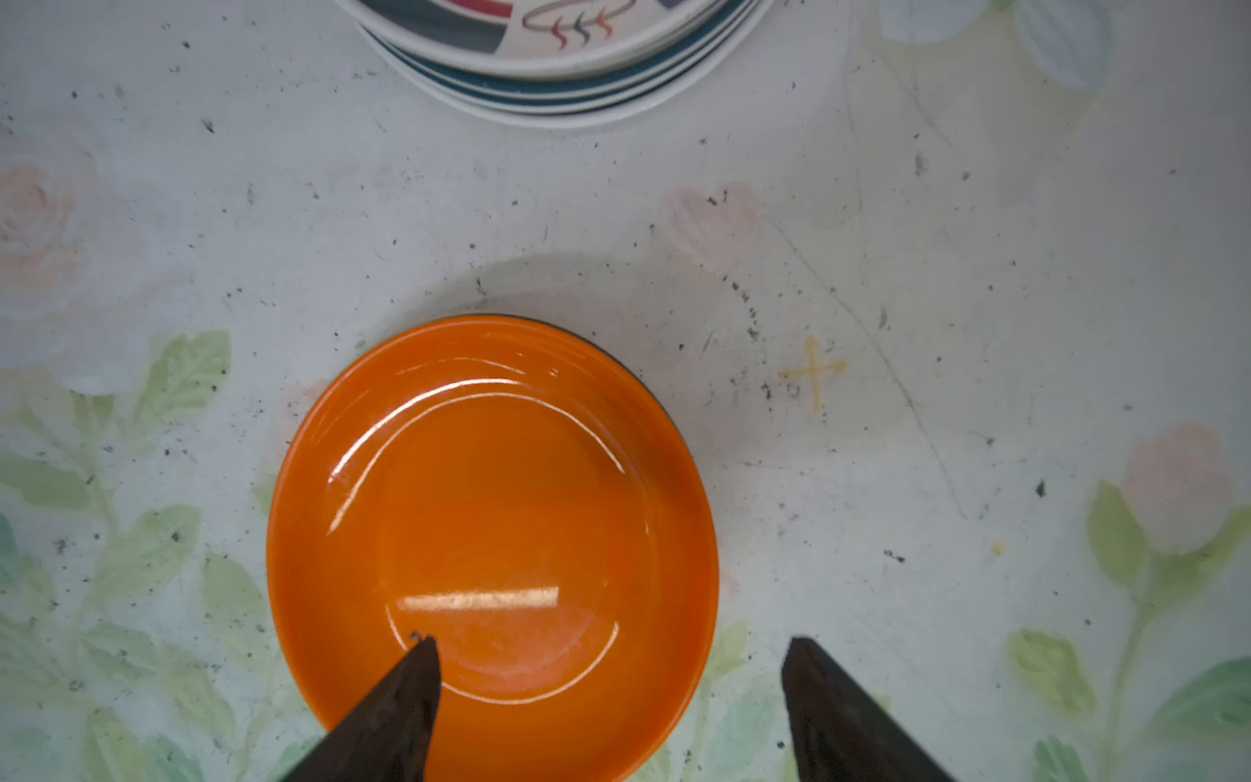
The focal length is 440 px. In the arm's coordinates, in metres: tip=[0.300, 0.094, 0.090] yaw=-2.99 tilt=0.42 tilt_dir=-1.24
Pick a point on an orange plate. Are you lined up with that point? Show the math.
Orange plate: pixel (494, 515)
Going straight down, the gripper lands at: (622, 544)
Gap right in the picture ≈ -0.049 m
Gap up in the picture ≈ 0.010 m
Picture right, in the arm's axes = (cos(yaw), sin(yaw)) = (cos(-2.99), sin(-2.99)) = (-0.989, -0.151)
Picture up, in the arm's axes = (-sin(yaw), cos(yaw)) = (0.151, -0.989)
Move = gap right * picture right + gap up * picture up = -0.049 * (-0.989, -0.151) + 0.010 * (0.151, -0.989) = (0.050, -0.002) m
Goal = tip + move = (0.300, 0.094) + (0.050, -0.002) = (0.350, 0.092) m
Length of the move = sqrt(0.050^2 + (-0.002)^2) = 0.050 m
Lined up (within 0.02 m)? 0.050 >= 0.02, so no
